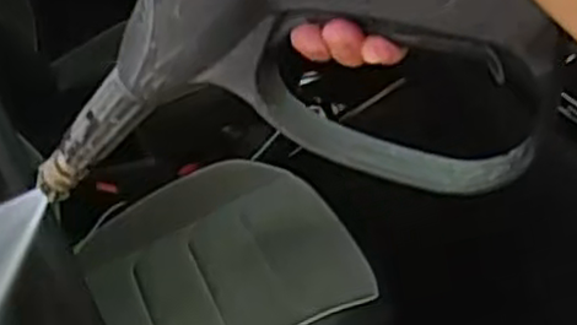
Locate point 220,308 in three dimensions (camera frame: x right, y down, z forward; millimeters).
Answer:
(-109, 233, 1386)

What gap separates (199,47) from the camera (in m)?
0.425

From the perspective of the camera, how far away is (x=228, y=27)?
0.414 meters

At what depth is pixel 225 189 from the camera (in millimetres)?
1608

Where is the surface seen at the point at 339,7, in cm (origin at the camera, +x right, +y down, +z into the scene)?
(2.2, -6.8, 38.4)

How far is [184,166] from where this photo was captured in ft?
5.599

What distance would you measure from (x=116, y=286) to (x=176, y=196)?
0.786 ft

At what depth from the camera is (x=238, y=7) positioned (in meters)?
0.405

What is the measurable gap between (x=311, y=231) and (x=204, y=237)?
207mm

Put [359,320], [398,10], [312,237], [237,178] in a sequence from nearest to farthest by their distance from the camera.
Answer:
[398,10] < [359,320] < [312,237] < [237,178]

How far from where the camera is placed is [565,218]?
4.957 feet

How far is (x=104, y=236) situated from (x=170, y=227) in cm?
12.1

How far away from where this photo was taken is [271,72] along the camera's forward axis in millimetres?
435

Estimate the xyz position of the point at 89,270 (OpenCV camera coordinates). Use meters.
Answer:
(-0.351, 0.190, 1.526)

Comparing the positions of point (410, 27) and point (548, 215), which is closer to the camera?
point (410, 27)

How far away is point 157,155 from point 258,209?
262 millimetres

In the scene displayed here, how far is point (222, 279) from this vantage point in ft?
4.719

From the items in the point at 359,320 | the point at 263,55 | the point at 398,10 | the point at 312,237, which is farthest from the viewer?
the point at 312,237

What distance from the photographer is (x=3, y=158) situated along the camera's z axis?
0.787m

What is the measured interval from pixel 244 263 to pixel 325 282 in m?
0.175

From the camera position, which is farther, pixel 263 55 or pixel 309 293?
pixel 309 293

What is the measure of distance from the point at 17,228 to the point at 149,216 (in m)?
1.006

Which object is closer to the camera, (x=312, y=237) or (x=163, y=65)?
(x=163, y=65)
